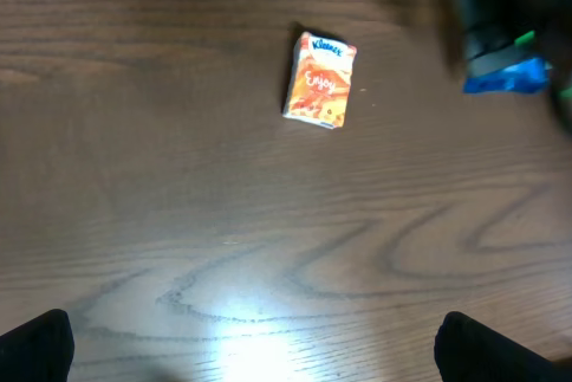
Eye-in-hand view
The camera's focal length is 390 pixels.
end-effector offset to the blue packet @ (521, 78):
right: 22 cm, up: 2 cm, forward: 24 cm
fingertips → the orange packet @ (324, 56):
30 cm
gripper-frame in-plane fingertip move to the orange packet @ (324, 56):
right: 6 cm, up: 4 cm
